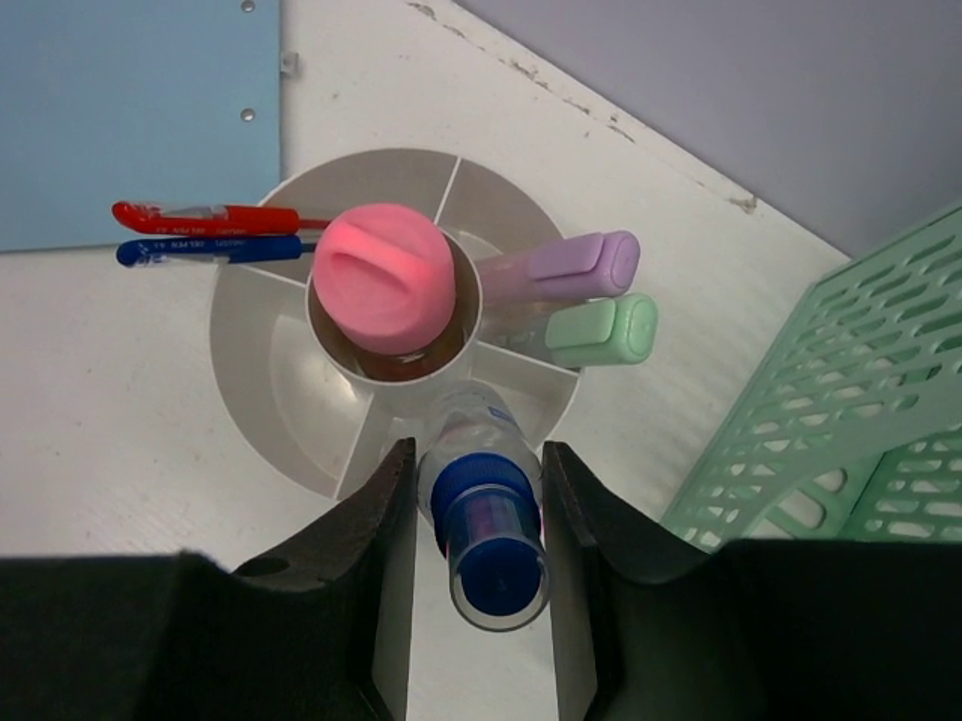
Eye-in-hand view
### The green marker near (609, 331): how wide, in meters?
0.021 m

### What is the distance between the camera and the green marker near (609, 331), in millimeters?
188 mm

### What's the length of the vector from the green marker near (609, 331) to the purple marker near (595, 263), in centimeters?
2.7 cm

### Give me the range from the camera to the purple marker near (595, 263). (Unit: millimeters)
201 mm

